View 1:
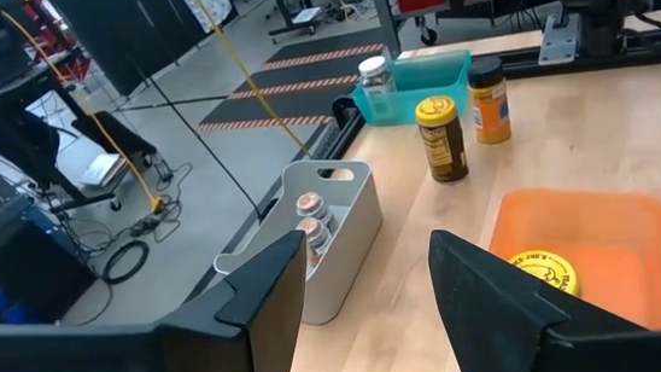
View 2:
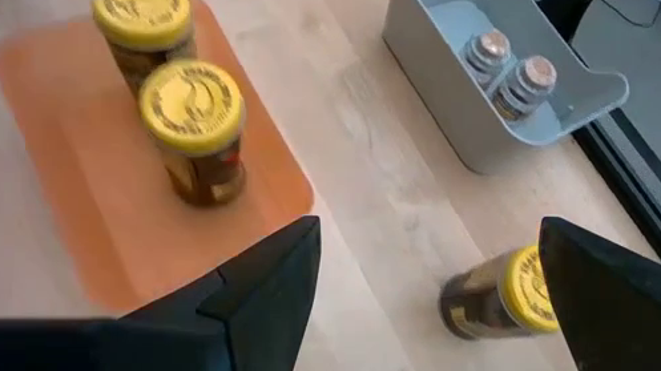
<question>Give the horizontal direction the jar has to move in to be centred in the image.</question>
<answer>right</answer>
